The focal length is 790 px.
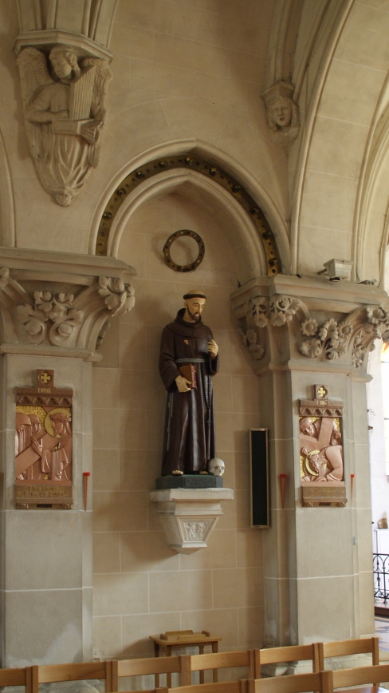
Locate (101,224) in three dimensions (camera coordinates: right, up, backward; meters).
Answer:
(-0.84, 1.09, -7.15)

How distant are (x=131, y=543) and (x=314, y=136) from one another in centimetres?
428

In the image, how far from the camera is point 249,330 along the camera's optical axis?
783 centimetres

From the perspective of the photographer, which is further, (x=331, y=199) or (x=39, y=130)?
(x=331, y=199)

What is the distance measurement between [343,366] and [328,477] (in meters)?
1.12

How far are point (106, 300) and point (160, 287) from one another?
1.10m

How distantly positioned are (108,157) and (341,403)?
3206 millimetres

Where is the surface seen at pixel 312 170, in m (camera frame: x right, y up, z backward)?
(1.16, 1.73, -7.92)

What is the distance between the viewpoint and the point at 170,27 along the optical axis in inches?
300

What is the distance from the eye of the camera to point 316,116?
780 centimetres

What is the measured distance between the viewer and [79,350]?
264 inches

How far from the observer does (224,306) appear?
313 inches

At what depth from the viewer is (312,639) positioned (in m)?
7.10

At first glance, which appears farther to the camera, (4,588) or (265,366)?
(265,366)

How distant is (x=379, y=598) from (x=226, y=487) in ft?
23.7

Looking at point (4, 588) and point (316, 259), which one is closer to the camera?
point (4, 588)

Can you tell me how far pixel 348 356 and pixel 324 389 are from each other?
50cm

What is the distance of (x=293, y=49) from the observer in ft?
26.2

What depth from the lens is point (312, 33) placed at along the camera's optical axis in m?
7.70

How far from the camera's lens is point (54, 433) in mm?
6513

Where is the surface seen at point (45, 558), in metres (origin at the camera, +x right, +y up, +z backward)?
(-1.20, -1.71, -6.24)
